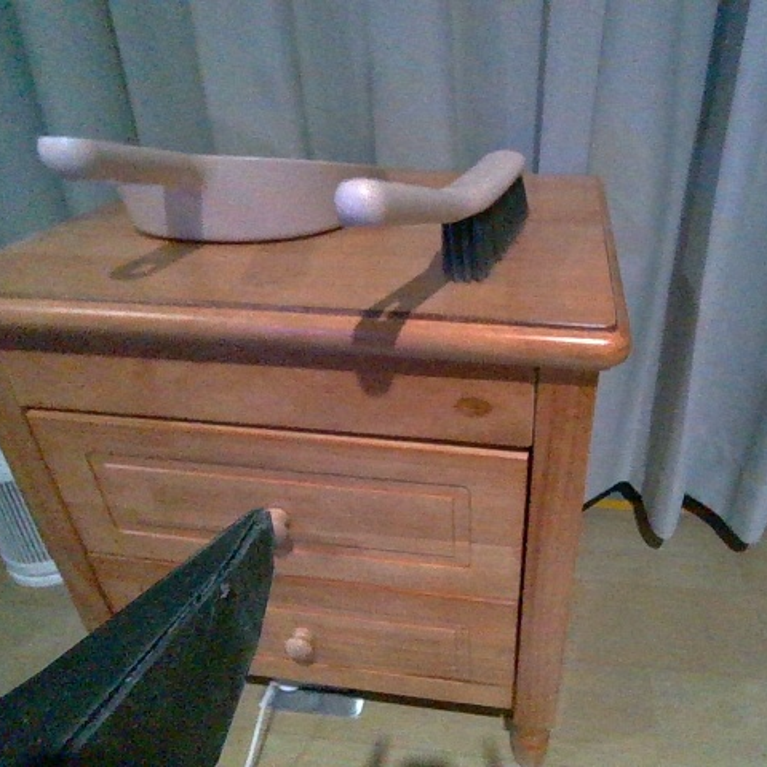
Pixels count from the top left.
**Question:** Distance and direction, both horizontal and vertical, from the gripper's aim to the pale handle located at (x=365, y=200)?
**Answer:** 5.5 cm to the left, 0.6 cm up

**Question:** What advance is still needed to bring the fingertips level with the pale handle located at (x=365, y=200)?
**Answer:** 19.2 cm

